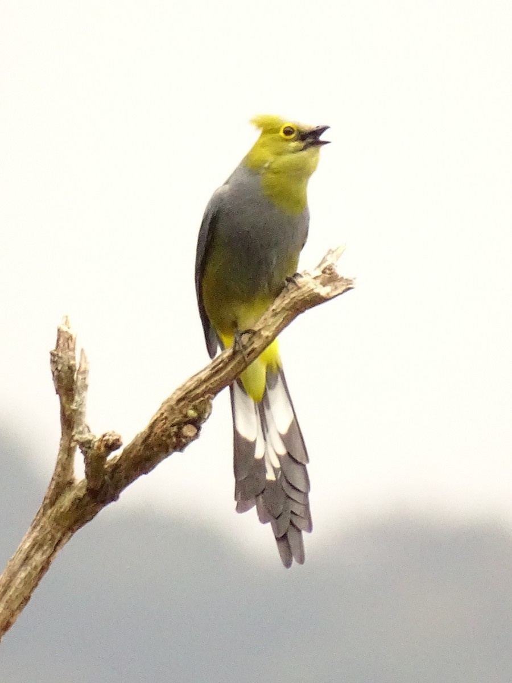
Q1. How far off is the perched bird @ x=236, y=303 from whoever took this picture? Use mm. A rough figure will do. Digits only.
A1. 590

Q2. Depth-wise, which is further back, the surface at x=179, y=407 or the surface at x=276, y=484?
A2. surface at x=276, y=484

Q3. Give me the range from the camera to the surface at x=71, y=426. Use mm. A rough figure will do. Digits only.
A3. 506

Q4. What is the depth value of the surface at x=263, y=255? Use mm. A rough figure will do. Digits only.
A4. 577

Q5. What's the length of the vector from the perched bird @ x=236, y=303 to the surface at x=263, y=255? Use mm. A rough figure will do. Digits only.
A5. 30

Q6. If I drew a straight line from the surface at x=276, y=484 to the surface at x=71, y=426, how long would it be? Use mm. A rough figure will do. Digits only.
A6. 128

